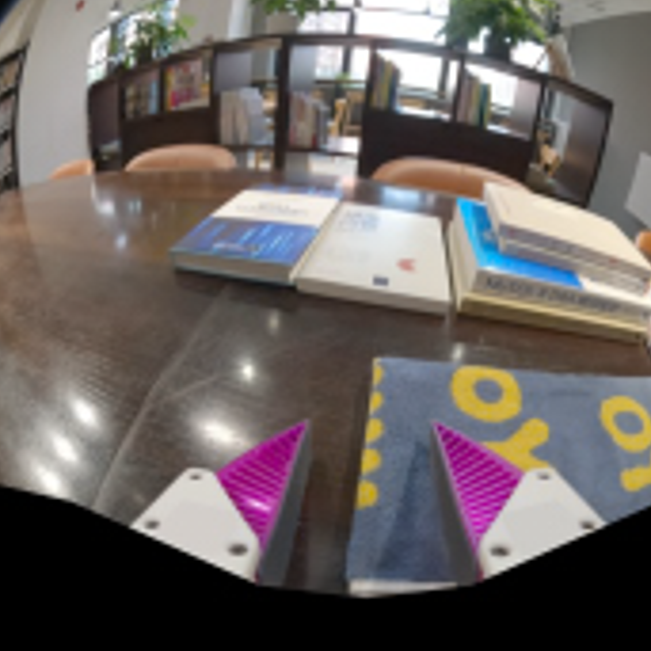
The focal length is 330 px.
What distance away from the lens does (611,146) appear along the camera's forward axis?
2392mm

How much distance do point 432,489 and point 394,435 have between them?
4.0 cm

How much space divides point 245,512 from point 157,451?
5.58 inches

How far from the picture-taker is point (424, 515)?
0.15 meters

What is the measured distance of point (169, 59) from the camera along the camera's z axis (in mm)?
1140

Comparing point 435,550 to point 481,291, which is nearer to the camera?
point 435,550

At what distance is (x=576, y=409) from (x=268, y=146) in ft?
5.22

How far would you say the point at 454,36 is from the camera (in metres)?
1.00

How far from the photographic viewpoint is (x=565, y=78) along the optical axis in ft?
2.86

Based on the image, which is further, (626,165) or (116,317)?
(626,165)

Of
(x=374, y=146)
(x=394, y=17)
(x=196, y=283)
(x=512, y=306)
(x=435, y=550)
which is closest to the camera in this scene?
(x=435, y=550)

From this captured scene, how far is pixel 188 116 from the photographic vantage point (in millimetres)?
1360

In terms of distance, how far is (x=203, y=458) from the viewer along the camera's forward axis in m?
0.19

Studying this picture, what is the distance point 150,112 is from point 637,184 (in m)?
4.22

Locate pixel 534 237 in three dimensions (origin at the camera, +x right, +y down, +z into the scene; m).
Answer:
(0.212, -0.087, 0.284)

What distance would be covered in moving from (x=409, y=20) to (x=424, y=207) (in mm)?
5692

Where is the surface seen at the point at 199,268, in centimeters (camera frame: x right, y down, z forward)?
(-13.9, -6.0, 34.5)

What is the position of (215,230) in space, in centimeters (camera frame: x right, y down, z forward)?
(-13.3, -10.9, 37.0)

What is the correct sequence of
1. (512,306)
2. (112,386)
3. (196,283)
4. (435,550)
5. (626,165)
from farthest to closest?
1. (626,165)
2. (196,283)
3. (512,306)
4. (112,386)
5. (435,550)

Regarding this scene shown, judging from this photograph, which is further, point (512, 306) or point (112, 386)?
point (512, 306)

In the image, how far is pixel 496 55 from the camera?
938 mm

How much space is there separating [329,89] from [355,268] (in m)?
5.09

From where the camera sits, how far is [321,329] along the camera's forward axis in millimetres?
290
